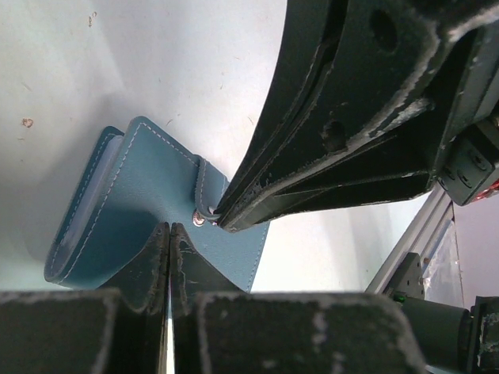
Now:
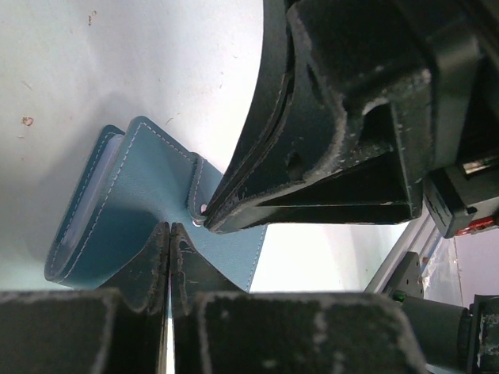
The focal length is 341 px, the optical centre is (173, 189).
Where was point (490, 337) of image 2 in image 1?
[490, 335]
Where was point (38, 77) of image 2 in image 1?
[38, 78]
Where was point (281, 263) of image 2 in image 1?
[281, 264]
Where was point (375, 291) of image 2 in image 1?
[376, 292]
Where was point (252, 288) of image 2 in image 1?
[252, 289]
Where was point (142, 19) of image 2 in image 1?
[142, 20]
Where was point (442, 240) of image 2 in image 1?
[444, 240]
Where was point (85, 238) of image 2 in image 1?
[84, 239]
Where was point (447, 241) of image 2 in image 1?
[449, 240]
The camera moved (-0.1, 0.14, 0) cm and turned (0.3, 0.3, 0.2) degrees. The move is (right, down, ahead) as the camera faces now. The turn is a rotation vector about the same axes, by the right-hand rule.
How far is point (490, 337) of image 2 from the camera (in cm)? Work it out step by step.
Match in image 1: (490, 335)
Lens distortion: small
Corrected for the turn = (490, 335) rotated by (-0.3, -0.3, -0.2) degrees = (488, 335)
Shift in x = 488 − 490 = -2 px, too small to triangulate
Estimated depth ≈ 29.2 cm
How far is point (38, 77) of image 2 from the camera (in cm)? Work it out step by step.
Match in image 1: (38, 78)
Lens distortion: small
Corrected for the turn = (38, 78) rotated by (-0.3, -0.3, -0.2) degrees = (36, 80)
Shift in y = 80 − 77 = 3 px, too small to triangulate
Estimated depth ≈ 14.0 cm
